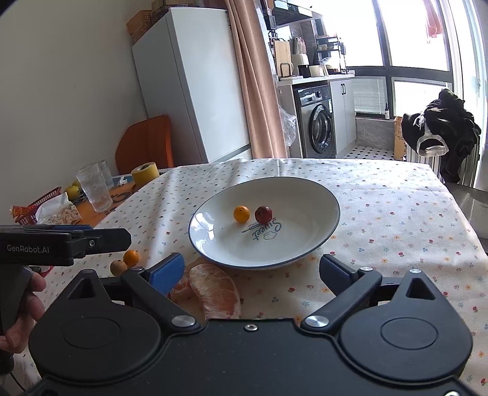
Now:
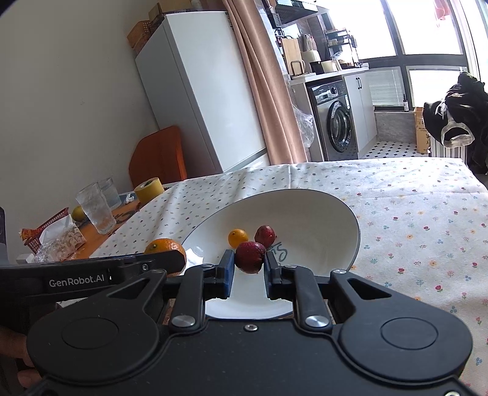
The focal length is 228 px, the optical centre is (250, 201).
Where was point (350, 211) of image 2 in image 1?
[334, 197]
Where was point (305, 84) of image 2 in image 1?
[292, 86]
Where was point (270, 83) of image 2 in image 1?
[260, 82]
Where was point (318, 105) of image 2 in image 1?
[302, 107]
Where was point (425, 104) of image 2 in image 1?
[405, 115]
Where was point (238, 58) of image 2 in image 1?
[233, 56]
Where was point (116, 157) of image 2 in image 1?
[105, 142]
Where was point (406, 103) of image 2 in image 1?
[387, 111]
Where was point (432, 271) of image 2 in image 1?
[396, 242]
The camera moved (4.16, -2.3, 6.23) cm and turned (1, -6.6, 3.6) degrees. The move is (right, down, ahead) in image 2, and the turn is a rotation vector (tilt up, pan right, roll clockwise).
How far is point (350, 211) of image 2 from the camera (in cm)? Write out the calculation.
In image 1: (334, 197)
Lens distortion: too large to triangulate
Depth: about 22.9 cm
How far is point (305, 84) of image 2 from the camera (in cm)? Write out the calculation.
In image 1: (292, 86)
Lens distortion: too large to triangulate
Depth: about 142.3 cm
